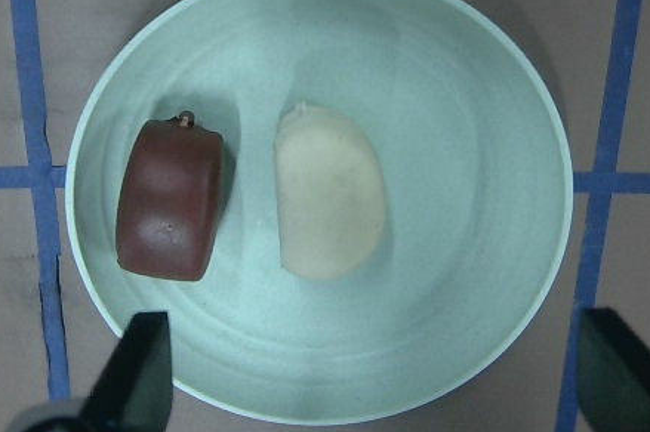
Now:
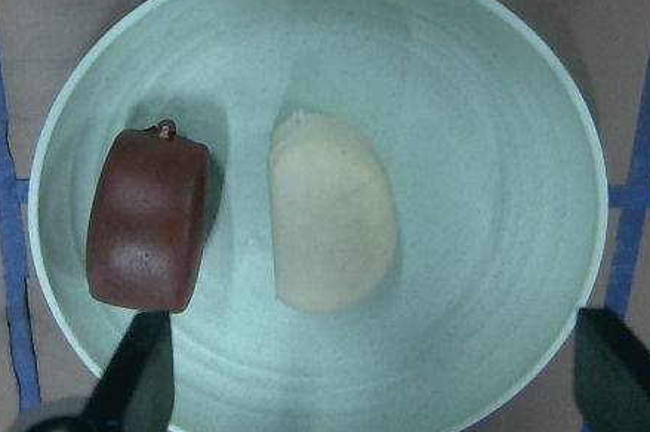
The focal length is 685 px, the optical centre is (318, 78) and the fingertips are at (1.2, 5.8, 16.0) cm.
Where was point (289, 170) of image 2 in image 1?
[292, 153]
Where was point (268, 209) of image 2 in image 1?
[275, 191]
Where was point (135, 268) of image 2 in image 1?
[159, 238]
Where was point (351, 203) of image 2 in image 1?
[346, 181]
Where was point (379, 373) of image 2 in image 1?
[374, 343]
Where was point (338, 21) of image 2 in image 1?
[336, 25]
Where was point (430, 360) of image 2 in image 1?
[419, 331]
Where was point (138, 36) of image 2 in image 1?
[162, 38]
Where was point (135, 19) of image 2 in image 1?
[160, 23]
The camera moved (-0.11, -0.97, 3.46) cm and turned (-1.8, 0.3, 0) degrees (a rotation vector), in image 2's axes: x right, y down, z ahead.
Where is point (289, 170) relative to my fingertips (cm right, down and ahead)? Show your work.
In image 1: (292, 153)
Lens distortion: small
Without the rotation = (292, 153) rotated by (1.8, -0.3, 0) degrees = (288, 131)
Parallax in y = 131 - 170 = -39 px
Pixels from centre = 131 - 78 = 53 px
Depth = (focal length * move down - pixels from centre * move ahead) / parallax = (685 * (-0.97) - 53 * 3.46) / (-39) = (-664.45 - 183.38) / (-39) = -847.83 / (-39) = 21.7 cm
Right of the camera = (x - centre x) * depth / focal length = (289 - 318) * 21.7 / 685 = -0.9 cm
Down from the camera = (y - centre y) * depth / focal length = (170 - 78) * 21.7 / 685 = 2.9 cm
From the fingertips = (right, down, depth) - fingertips = (-0.9, 2.9, 21.7) - (1.2, 5.8, 16.0) = (-2.1, -2.9, 5.7) cm
If I closed now, would that point be between the fingertips? no
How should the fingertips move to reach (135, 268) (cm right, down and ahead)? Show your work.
In image 1: (159, 238)
Lens distortion: small
Without the rotation = (159, 238) rotated by (1.8, -0.3, 0) degrees = (156, 216)
Parallax in y = 216 - 268 = -52 px
Pixels from centre = 216 - 78 = 138 px
Depth = (focal length * move down - pixels from centre * move ahead) / parallax = (685 * (-0.97) - 138 * 3.46) / (-52) = (-664.45 - 477.48) / (-52) = -1141.93 / (-52) = 22.0 cm
Right of the camera = (x - centre x) * depth / focal length = (135 - 318) * 22.0 / 685 = -5.9 cm
Down from the camera = (y - centre y) * depth / focal length = (268 - 78) * 22.0 / 685 = 6.1 cm
From the fingertips = (right, down, depth) - fingertips = (-5.9, 6.1, 22.0) - (1.2, 5.8, 16.0) = (-7.1, 0.3, 6.0) cm
If I closed now, would that point be between the fingertips? no
